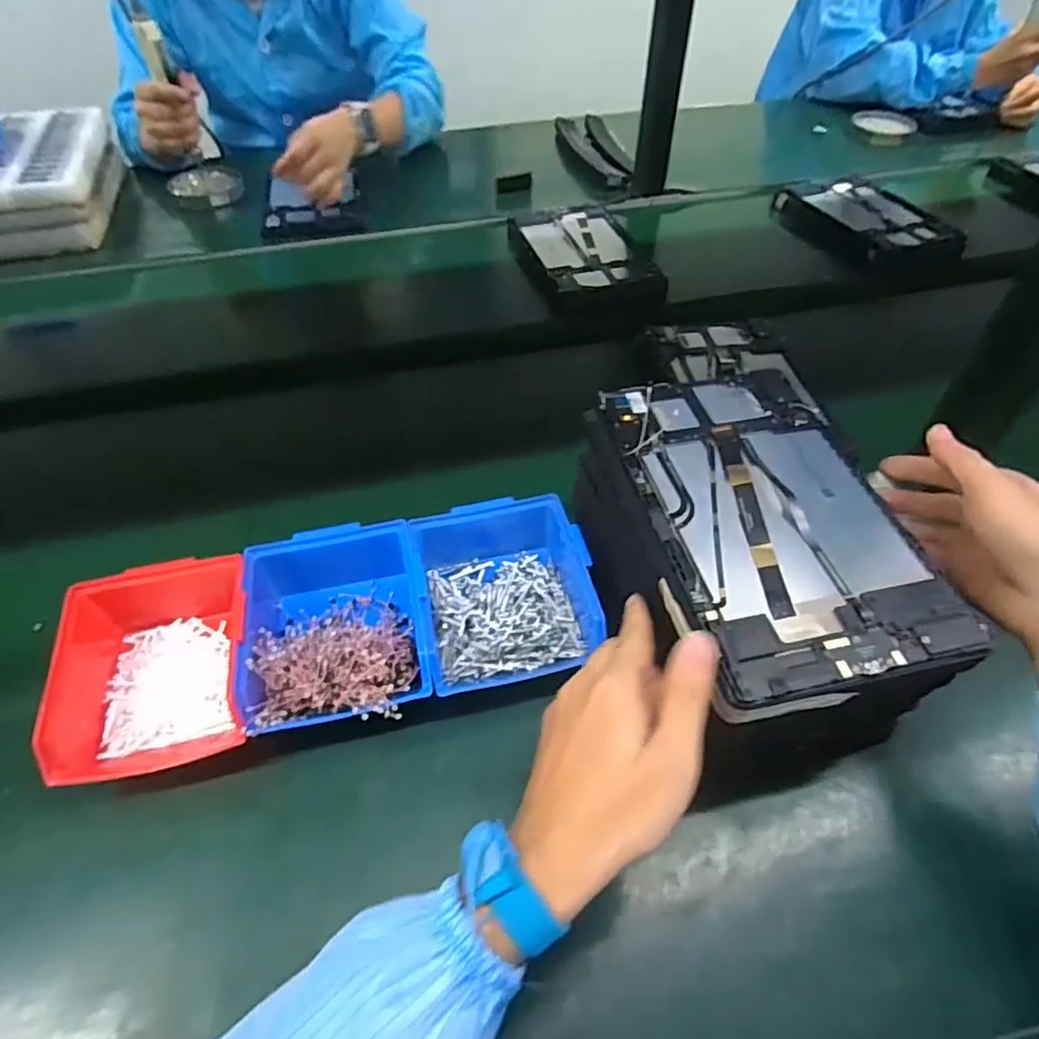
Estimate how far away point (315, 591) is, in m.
0.42
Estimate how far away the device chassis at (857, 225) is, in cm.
95.7
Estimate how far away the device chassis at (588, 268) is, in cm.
87.5
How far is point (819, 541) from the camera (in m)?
0.38
